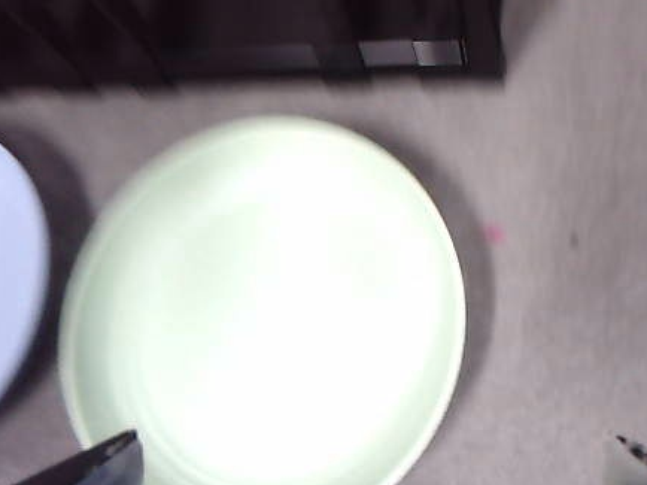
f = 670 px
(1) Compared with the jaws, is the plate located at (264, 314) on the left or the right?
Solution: My answer: left.
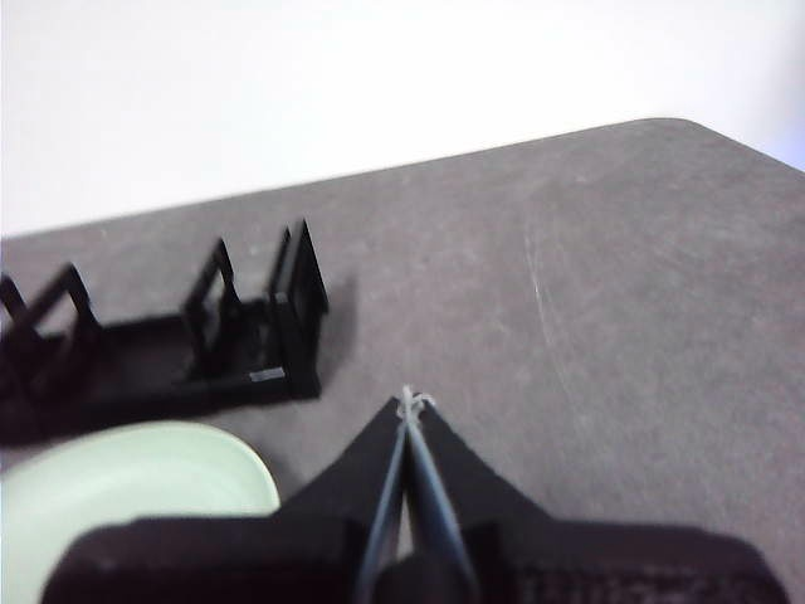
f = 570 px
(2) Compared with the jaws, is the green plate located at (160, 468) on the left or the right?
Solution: My answer: left.
